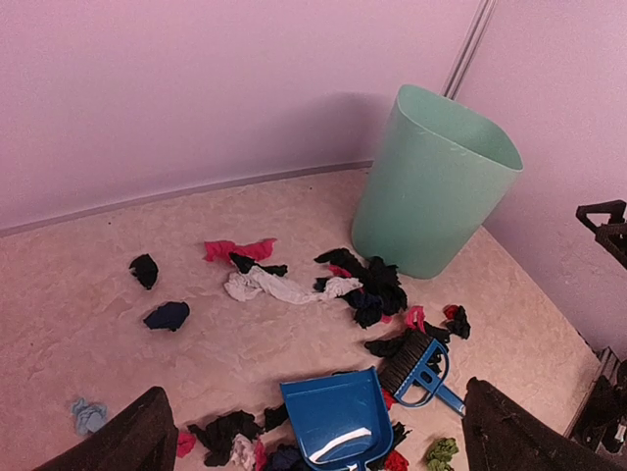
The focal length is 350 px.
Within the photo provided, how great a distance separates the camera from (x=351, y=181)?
29.60 inches

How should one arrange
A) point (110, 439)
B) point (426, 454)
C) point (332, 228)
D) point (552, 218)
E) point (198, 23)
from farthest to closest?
point (552, 218) → point (332, 228) → point (198, 23) → point (426, 454) → point (110, 439)

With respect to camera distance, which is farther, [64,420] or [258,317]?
[258,317]

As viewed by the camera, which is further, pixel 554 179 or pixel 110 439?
pixel 554 179

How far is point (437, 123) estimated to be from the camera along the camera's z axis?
0.576 meters

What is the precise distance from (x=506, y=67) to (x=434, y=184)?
1.647 feet

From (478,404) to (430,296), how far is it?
0.528 metres

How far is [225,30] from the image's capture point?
1.456 feet

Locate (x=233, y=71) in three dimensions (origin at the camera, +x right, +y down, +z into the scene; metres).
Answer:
(-0.130, -0.264, 0.503)

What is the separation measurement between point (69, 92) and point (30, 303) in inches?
11.74

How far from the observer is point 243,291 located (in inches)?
18.46

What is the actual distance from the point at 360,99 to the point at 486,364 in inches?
22.46

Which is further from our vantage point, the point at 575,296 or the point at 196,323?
the point at 575,296

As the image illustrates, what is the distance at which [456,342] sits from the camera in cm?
50.6

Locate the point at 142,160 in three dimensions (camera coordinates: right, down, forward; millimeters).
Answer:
(-292, -128, 529)

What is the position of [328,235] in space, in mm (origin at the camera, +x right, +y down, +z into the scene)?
(25, 0, 609)

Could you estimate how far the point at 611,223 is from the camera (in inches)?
11.72

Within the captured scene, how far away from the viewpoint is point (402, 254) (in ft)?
1.795

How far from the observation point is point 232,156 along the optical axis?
0.634 metres

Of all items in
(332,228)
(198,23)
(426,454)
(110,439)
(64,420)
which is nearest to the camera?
(110,439)

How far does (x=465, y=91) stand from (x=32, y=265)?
996 mm

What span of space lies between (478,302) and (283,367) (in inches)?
15.11

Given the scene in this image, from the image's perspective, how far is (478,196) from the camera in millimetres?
440
